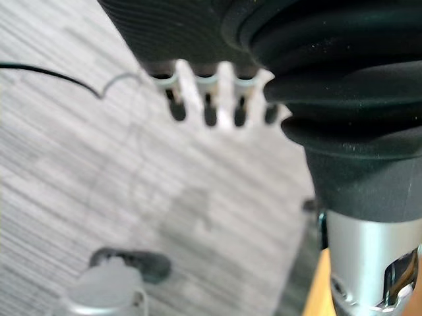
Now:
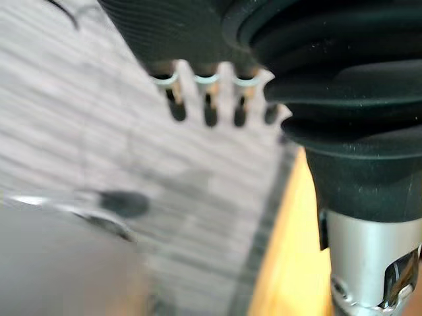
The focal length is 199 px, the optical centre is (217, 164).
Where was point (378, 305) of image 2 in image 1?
on the gripper
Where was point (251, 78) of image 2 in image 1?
on the gripper
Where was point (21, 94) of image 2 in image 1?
[77, 151]
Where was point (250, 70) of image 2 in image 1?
on the gripper
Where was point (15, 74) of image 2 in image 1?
[75, 133]
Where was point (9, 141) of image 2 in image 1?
[57, 194]
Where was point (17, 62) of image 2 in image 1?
[79, 122]
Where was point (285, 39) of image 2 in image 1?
on the gripper
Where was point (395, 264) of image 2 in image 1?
on the gripper
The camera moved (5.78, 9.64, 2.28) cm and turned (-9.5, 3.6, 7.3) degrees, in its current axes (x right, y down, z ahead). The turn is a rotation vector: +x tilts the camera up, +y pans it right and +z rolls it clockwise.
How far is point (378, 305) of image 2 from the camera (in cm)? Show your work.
Same point in image 1: it moves with the camera, so can't triangulate
Depth by eye ~ 9.0 cm
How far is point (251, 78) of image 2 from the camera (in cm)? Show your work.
Same point in image 1: it moves with the camera, so can't triangulate
Depth by eye ~ 12.3 cm
